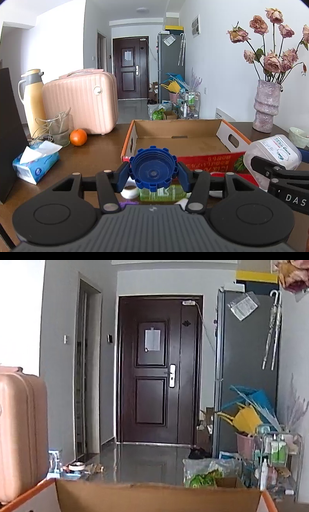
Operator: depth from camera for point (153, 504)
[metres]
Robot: Point (153, 504) sits about 0.50 m away.
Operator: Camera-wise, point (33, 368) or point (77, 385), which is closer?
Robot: That would be point (33, 368).
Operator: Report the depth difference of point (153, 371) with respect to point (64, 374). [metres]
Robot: Looks like 1.48 m.
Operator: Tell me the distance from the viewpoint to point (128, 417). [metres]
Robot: Point (128, 417) sits about 4.99 m away.
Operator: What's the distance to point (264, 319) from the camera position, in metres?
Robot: Looks like 3.00 m.
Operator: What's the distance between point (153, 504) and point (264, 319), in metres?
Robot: Approximately 2.80 m.
